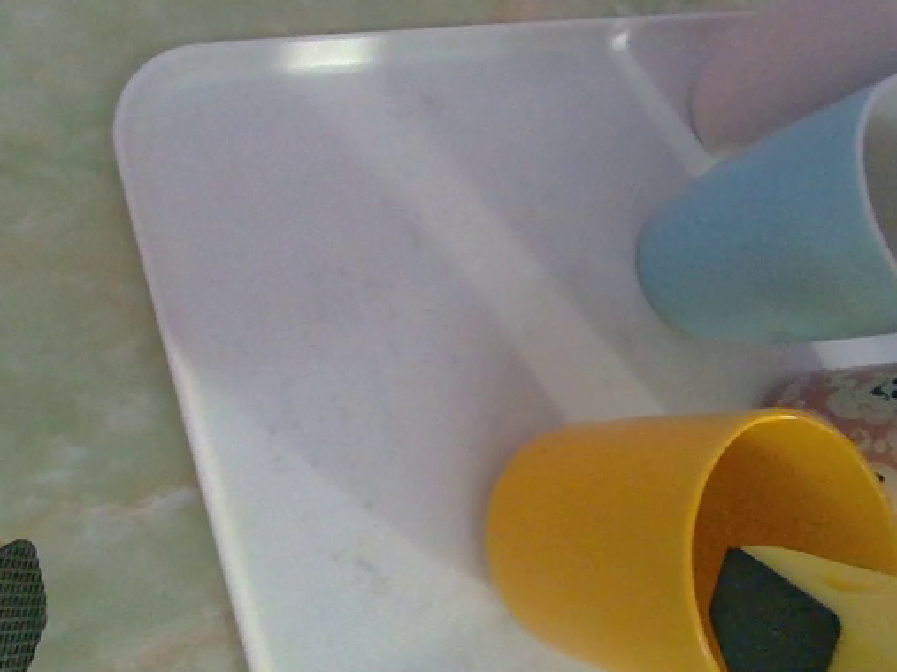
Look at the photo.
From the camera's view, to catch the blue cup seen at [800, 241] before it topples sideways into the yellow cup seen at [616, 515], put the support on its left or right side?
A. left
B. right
A.
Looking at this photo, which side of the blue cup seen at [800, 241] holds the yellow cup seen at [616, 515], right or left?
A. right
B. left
B.
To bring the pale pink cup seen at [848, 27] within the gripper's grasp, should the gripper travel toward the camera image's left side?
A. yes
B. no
B.
